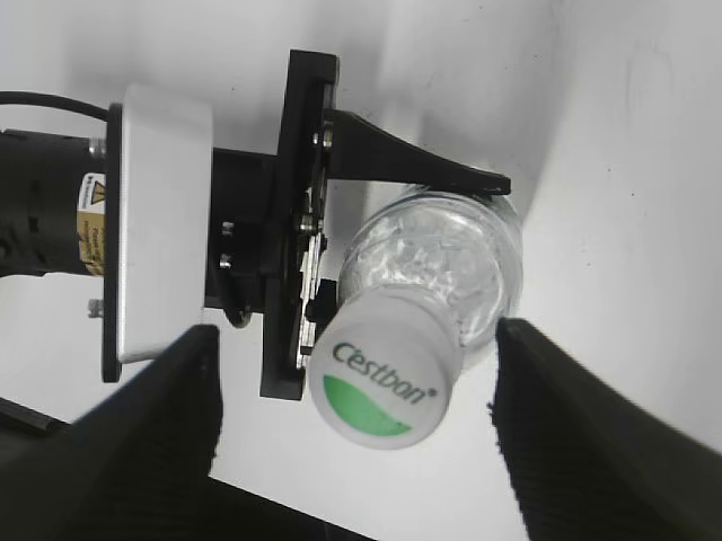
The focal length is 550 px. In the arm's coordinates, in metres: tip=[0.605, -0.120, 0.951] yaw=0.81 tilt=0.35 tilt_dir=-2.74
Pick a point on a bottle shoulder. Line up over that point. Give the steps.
Bottle shoulder: at (436, 258)
Where the gripper would land: (358, 365)
Offset right in the picture ≈ 0.008 m
Offset up in the picture ≈ 0.009 m
Picture right, in the arm's axes = (cos(yaw), sin(yaw)) = (cos(0.81), sin(0.81)) = (0.689, 0.724)
Picture up, in the arm's axes = (-sin(yaw), cos(yaw)) = (-0.724, 0.689)
Move = offset right × picture right + offset up × picture up = 0.008 × (0.689, 0.724) + 0.009 × (-0.724, 0.689) = (-0.001, 0.012) m
Goal = tip + move = (0.605, -0.120) + (-0.001, 0.012) = (0.604, -0.108) m
Distance to move = √((-0.001)² + 0.012²) = 0.012 m
Lined up before moving (within 0.02 m)? 0.012 < 0.02, so yes
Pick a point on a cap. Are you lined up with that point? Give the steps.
Cap: at (387, 381)
Where the gripper would land: (358, 365)
Offset right in the picture ≈ 0.008 m
Offset up in the picture ≈ -0.001 m
Picture right, in the arm's axes = (cos(yaw), sin(yaw)) = (cos(0.81), sin(0.81)) = (0.689, 0.724)
Picture up, in the arm's axes = (-sin(yaw), cos(yaw)) = (-0.724, 0.689)
Move = offset right × picture right + offset up × picture up = 0.008 × (0.689, 0.724) + (-0.001) × (-0.724, 0.689) = (0.006, 0.005) m
Goal = tip + move = (0.605, -0.120) + (0.006, 0.005) = (0.611, -0.115) m
Distance to move = √(0.006² + 0.005²) = 0.008 m
Lined up (within 0.02 m)? 0.008 < 0.02, so yes
